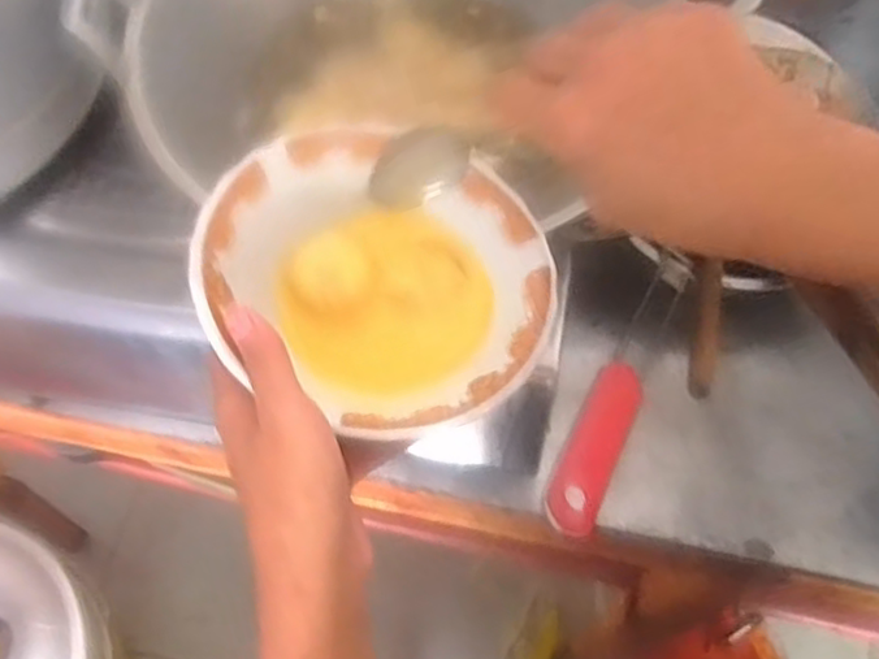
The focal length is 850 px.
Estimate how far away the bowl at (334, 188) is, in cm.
41.1
